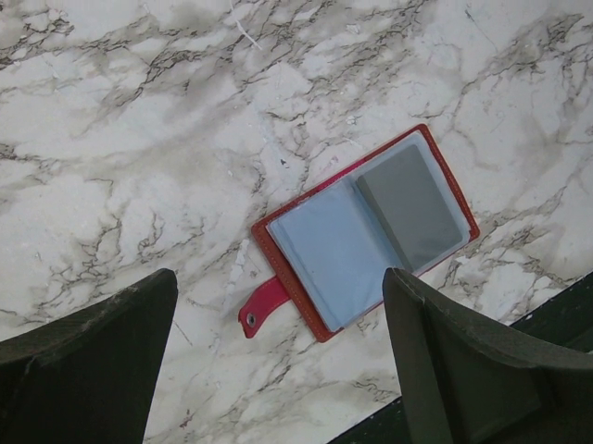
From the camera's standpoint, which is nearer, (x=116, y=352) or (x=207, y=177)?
(x=116, y=352)

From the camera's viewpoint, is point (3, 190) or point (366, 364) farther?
point (366, 364)

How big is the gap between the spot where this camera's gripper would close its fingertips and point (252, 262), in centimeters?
14.6

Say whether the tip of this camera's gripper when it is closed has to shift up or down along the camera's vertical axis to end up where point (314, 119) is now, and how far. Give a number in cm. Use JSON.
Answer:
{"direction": "up", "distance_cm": 9.6}

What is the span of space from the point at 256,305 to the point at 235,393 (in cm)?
7.3

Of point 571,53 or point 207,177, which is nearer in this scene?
point 207,177

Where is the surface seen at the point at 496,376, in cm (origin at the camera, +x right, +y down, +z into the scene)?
(3.4, 2.6, 6.8)

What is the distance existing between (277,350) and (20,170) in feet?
0.699

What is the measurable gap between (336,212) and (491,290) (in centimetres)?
15.4

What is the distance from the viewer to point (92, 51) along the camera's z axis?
0.267 m

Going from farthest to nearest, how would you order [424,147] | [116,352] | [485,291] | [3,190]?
[485,291] → [424,147] → [3,190] → [116,352]

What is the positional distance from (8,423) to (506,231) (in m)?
0.351

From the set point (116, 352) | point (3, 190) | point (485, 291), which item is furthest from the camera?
point (485, 291)

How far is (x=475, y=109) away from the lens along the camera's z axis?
323mm

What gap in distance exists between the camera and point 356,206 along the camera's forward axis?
0.297 metres

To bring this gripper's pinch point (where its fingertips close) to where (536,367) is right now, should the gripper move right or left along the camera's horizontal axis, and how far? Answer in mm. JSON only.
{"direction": "right", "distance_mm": 40}

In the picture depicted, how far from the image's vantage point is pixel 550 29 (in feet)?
1.096

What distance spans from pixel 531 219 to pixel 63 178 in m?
0.363

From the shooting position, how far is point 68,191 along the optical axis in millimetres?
267

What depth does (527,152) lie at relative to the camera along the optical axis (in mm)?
334

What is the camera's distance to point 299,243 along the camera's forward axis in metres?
0.289

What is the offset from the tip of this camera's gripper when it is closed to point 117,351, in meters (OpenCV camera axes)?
(-0.039, 0.011, -0.051)

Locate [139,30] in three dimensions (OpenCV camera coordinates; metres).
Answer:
(-0.106, -0.129, 0.272)

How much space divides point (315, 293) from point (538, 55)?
0.274 meters

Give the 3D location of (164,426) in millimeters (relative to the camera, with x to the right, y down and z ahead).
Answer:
(-94, 147, 285)

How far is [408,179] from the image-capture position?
0.988 ft

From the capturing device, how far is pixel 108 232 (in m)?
0.273
